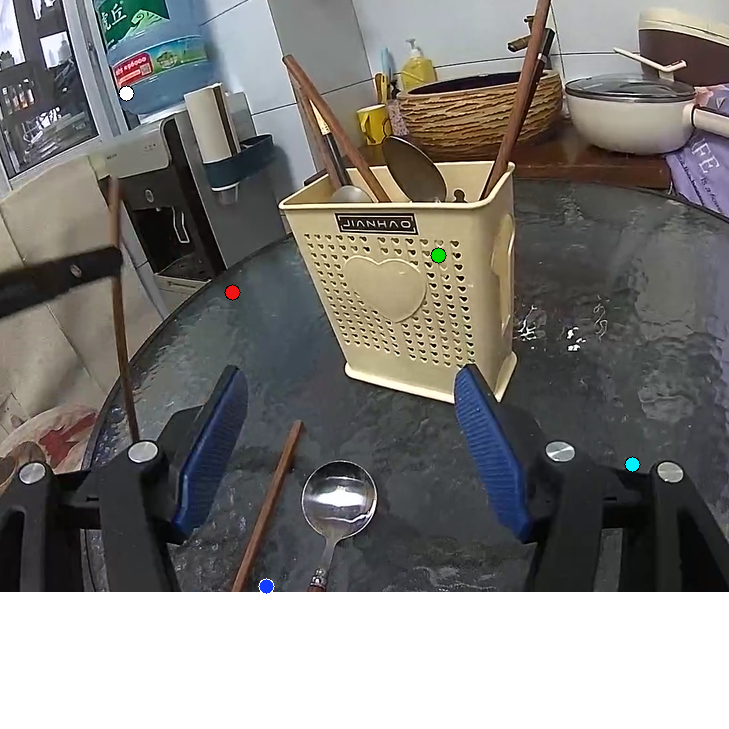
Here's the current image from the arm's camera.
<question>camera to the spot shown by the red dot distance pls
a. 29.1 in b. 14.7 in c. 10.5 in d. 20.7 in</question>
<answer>d</answer>
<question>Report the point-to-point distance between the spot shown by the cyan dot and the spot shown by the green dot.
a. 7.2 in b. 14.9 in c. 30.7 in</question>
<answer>a</answer>
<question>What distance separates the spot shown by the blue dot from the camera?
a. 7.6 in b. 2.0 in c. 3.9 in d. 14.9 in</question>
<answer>a</answer>
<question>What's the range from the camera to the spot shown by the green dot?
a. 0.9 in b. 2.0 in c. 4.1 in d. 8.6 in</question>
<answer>d</answer>
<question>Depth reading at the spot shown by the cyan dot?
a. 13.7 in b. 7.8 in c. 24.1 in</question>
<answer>b</answer>
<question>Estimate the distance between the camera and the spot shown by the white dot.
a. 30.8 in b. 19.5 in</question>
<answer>a</answer>
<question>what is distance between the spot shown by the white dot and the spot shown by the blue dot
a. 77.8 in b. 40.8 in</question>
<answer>b</answer>
